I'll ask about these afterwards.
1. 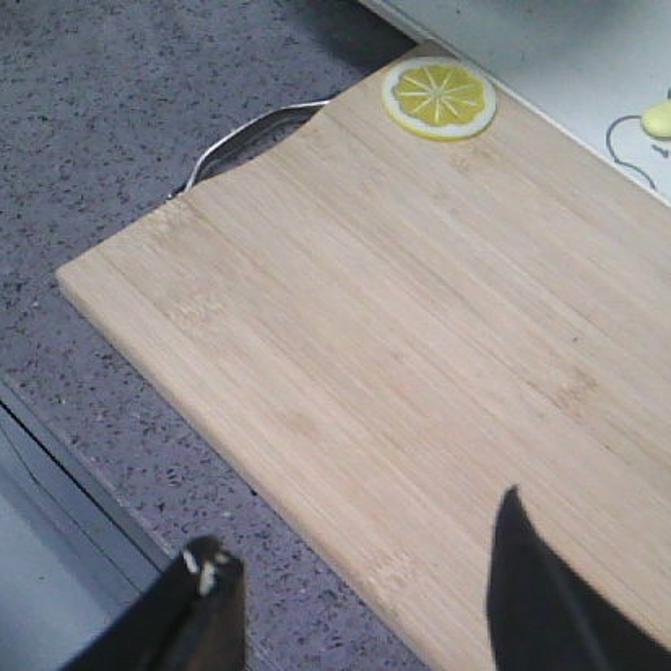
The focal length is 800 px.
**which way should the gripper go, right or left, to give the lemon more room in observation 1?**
left

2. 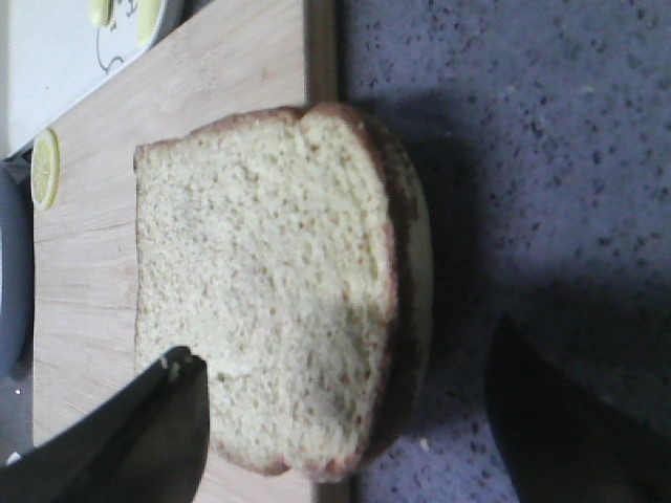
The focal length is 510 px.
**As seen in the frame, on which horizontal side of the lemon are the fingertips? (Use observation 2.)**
right

